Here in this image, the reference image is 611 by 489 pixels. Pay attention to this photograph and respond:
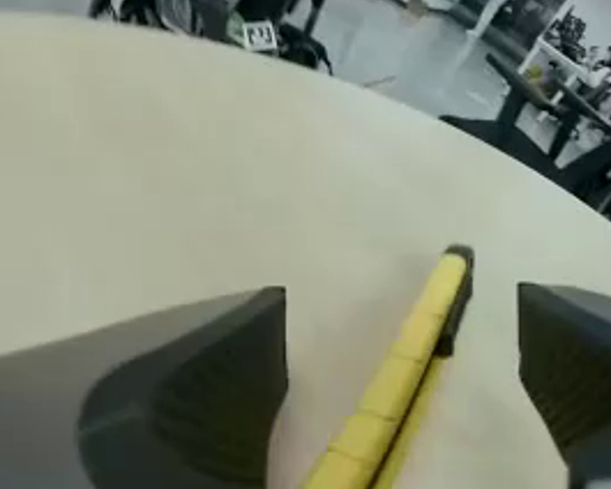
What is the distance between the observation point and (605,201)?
79.1 cm

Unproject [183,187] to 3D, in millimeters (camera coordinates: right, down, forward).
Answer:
(-59, -25, 171)

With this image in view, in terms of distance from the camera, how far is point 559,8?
10.923ft

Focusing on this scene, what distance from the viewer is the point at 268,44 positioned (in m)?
0.647

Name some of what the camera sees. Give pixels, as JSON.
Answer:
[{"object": "knife", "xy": [383, 418]}]

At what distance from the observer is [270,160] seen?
7.96 inches

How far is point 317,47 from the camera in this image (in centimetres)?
81.9

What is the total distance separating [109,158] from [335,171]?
0.408ft

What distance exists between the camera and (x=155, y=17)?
25.27 inches

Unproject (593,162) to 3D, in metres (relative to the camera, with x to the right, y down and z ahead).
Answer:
(0.720, -0.159, 0.679)

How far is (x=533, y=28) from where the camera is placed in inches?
145.89

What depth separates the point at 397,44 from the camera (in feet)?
9.261
